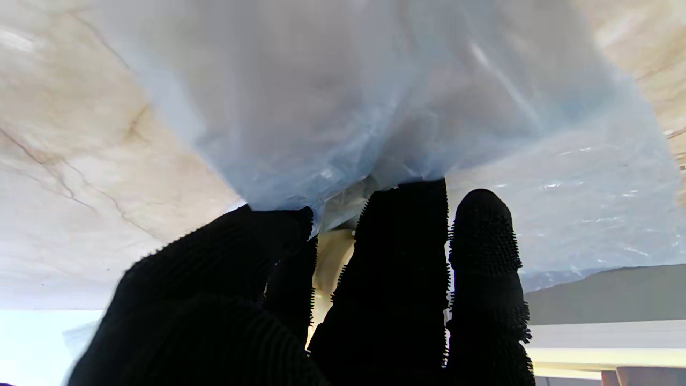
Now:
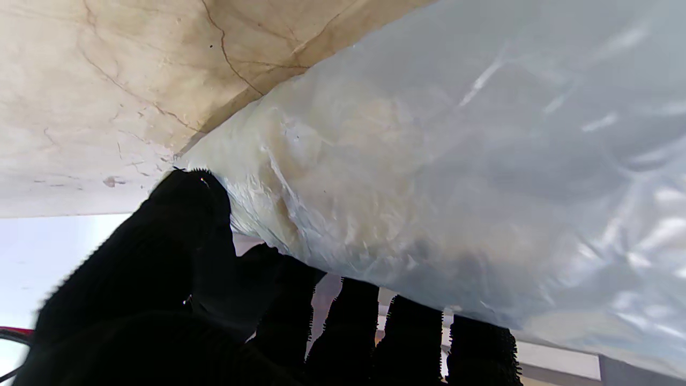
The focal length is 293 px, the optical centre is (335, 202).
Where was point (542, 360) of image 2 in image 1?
out of view
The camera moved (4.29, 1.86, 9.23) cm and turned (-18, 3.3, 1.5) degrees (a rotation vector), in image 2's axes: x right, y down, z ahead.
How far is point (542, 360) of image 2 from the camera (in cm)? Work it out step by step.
Same point in image 1: out of view, so can't triangulate
Estimated depth ≈ 37.6 cm
